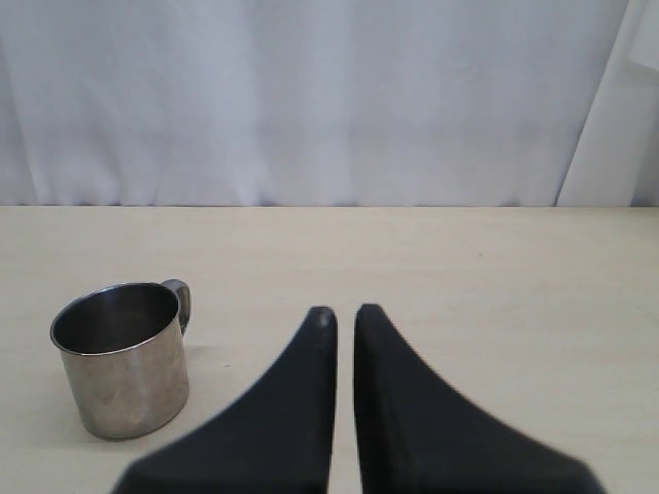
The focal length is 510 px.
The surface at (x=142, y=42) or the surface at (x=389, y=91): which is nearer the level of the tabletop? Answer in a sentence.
The surface at (x=389, y=91) is lower.
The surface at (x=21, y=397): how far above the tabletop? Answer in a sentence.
It's 0.0 centimeters up.
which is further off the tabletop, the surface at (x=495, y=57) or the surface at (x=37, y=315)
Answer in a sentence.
It's the surface at (x=495, y=57).
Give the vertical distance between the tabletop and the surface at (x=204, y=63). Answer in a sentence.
It's 19.8 centimeters up.
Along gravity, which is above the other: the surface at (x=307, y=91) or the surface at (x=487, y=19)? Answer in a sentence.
The surface at (x=487, y=19) is higher.
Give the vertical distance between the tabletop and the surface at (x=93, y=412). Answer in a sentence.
It's 2.6 centimeters up.
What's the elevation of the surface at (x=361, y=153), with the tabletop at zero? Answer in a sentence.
It's 8.2 centimeters up.
